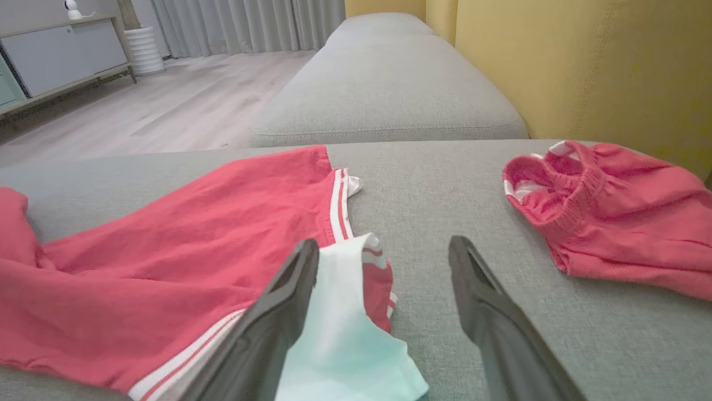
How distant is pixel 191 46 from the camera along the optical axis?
361.0 centimetres

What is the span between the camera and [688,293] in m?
0.177

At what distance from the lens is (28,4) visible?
2217 mm

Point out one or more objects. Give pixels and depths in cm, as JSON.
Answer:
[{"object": "yellow backrest", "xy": [581, 45], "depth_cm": 47.3}, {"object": "garment", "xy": [156, 254], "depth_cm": 24.4}]

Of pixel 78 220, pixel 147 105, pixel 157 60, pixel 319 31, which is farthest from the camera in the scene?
pixel 319 31

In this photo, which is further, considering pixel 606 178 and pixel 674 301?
pixel 606 178

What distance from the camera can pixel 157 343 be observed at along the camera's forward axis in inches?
7.10

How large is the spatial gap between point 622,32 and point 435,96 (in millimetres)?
304

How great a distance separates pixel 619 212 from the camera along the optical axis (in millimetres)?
214

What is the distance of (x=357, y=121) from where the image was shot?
0.600m

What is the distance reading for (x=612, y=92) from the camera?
46.3cm

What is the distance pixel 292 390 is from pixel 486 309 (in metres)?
0.130

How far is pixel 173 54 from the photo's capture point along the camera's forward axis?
366.7cm

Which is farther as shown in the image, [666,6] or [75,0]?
[75,0]

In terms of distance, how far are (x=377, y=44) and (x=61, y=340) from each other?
1.176 metres

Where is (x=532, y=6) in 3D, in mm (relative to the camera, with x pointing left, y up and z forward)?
(-348, 384, 628)

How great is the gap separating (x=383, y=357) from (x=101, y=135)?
207.2 cm

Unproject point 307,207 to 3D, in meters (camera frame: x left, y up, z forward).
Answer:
(0.042, -0.006, 0.284)
